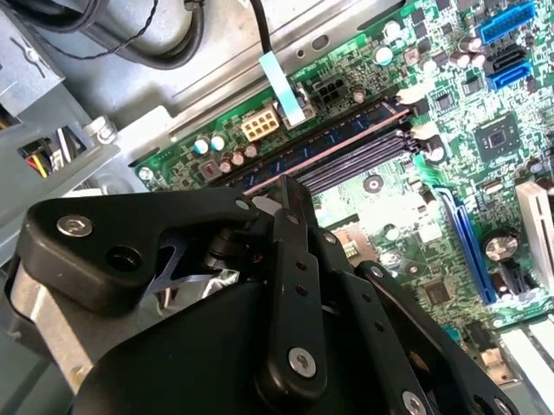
Check whether the distance from the camera to the spot at pixel <31, 402> exceeds 11 inches. Reply YES or NO.
=> NO
What's the distance to the spot at pixel <114, 213> from the camera position?
=> 3.1 inches
Which is more close to camera, the spot at pixel <320, 79> or the spot at pixel <132, 274>?
=> the spot at pixel <132, 274>
Please tell me the depth of the spot at pixel <203, 350> as seen from the camera.
=> 2.5 inches
